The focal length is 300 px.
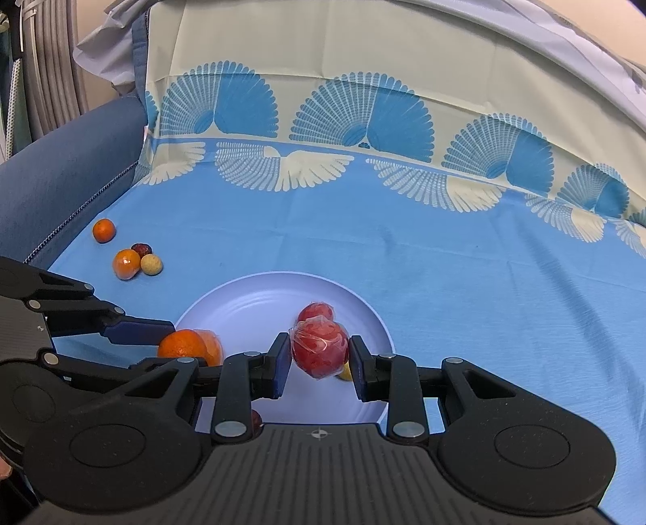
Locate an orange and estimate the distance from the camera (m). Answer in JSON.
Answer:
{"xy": [182, 343], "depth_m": 0.183}

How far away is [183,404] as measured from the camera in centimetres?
6.8

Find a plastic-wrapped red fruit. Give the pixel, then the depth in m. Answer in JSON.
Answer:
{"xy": [319, 349], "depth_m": 0.134}

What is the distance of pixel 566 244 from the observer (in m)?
0.41

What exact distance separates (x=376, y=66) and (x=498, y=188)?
337mm

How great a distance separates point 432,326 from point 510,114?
1.603 feet

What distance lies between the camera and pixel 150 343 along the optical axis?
0.18 m

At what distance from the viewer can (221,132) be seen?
0.56 meters

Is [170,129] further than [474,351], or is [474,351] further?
[170,129]

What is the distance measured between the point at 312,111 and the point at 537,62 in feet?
1.63

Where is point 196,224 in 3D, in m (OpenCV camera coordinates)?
(-0.183, -0.069, 0.416)

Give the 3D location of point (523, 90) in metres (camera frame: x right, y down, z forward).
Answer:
(0.412, -0.366, 0.424)

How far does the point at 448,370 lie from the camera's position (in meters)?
0.09

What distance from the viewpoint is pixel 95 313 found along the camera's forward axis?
5.57 inches

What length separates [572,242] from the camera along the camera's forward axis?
0.41 metres

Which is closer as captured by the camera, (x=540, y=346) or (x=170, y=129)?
(x=540, y=346)

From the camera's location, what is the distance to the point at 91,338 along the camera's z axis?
0.854ft

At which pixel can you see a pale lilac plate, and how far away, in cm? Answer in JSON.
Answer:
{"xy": [250, 299], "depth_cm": 30.8}

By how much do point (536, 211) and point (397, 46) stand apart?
0.41 metres

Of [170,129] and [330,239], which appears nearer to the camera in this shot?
[330,239]
